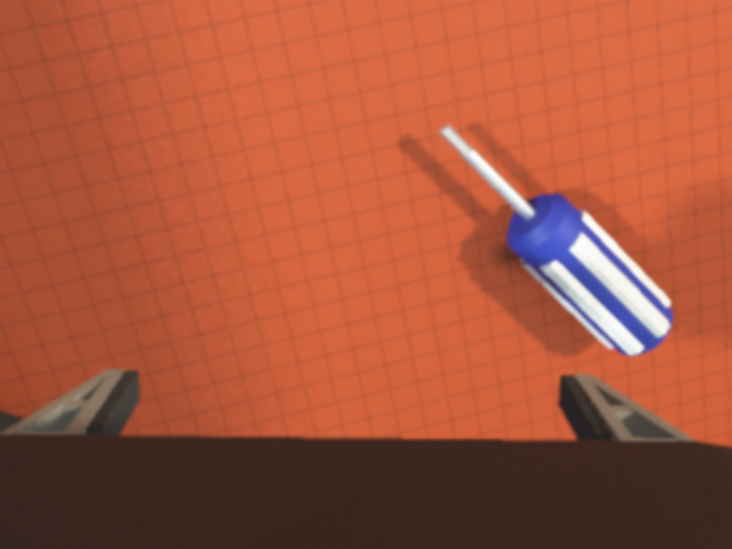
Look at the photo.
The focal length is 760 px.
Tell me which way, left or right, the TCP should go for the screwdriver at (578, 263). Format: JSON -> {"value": "right"}
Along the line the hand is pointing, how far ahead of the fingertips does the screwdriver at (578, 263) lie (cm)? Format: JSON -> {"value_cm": 8.7}
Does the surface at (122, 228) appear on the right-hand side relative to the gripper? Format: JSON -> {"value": false}
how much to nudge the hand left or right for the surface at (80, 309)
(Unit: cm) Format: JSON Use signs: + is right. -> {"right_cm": -7.6}
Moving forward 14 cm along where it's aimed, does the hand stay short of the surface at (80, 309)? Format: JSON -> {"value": false}
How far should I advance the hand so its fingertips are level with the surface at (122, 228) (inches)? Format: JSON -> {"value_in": 3.5}
